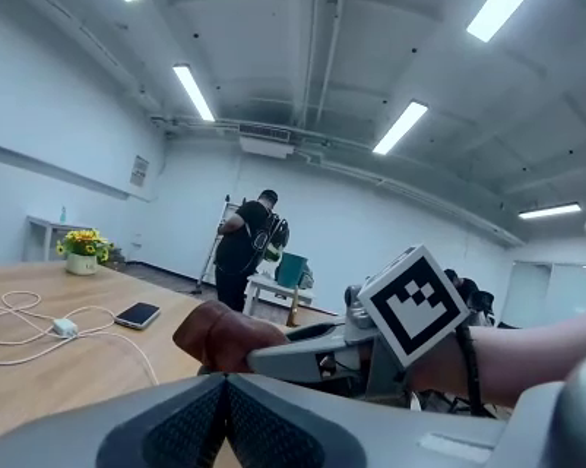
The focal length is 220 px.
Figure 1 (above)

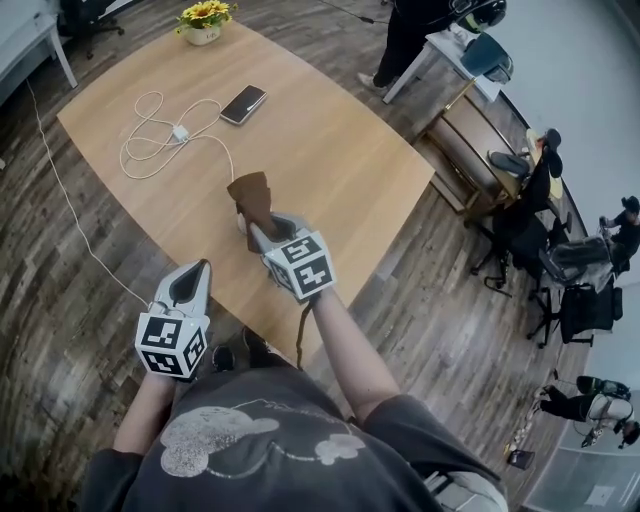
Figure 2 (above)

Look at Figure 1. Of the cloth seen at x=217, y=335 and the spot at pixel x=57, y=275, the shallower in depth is the cloth seen at x=217, y=335.
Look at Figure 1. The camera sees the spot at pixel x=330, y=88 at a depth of 126.3 in.
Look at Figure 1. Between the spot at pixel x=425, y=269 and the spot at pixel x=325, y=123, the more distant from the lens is the spot at pixel x=325, y=123.
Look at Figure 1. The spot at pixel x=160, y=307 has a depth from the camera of 22.4 in.
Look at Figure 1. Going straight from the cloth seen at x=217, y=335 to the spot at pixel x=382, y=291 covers 6.2 in.
